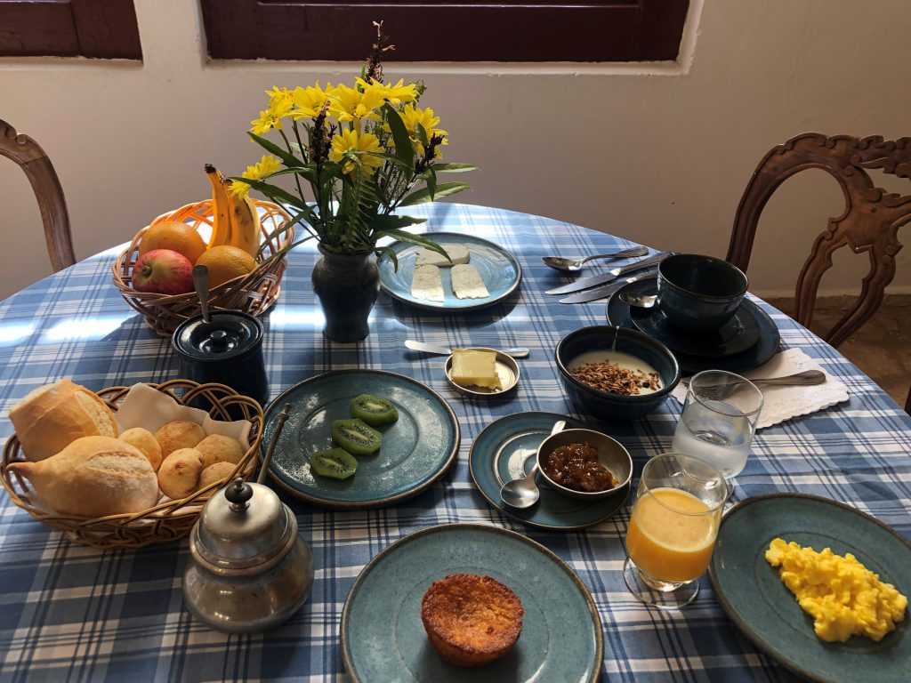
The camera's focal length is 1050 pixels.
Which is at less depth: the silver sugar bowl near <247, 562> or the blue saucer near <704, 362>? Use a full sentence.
Comparing how far the silver sugar bowl near <247, 562> and the blue saucer near <704, 362> are from the camera, the nearer is the silver sugar bowl.

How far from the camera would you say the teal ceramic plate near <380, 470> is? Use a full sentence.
Relative to the camera, the teal ceramic plate near <380, 470> sits at a depth of 1105 mm.

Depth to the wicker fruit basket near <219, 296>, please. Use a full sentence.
The range from the camera to the wicker fruit basket near <219, 296> is 1226 mm.

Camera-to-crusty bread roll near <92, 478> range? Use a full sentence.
Along the camera's viewing axis, the crusty bread roll near <92, 478> is 945 mm out.

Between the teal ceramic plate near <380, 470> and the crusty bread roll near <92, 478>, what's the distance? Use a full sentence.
The actual distance between the teal ceramic plate near <380, 470> and the crusty bread roll near <92, 478> is close to 295 mm.

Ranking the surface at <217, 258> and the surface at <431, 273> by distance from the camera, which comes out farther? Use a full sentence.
Of the surface at <217, 258> and the surface at <431, 273>, the camera is farther from the surface at <431, 273>.

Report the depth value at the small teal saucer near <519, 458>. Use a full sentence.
The camera is separated from the small teal saucer near <519, 458> by 1131 mm.

